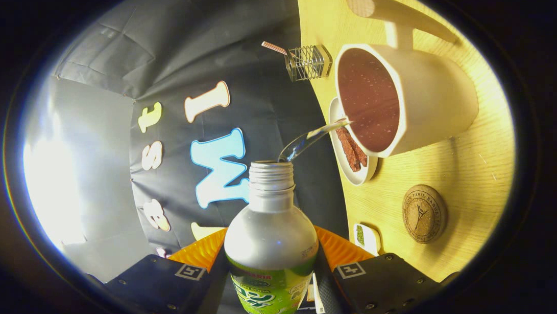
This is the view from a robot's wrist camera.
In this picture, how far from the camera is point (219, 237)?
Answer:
11.0 centimeters.
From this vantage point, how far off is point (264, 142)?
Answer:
62.6 centimeters.
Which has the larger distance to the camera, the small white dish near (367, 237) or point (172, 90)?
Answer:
Point (172, 90).
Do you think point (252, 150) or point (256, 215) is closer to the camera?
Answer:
Point (256, 215).
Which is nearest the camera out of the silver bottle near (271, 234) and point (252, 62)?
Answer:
The silver bottle near (271, 234).
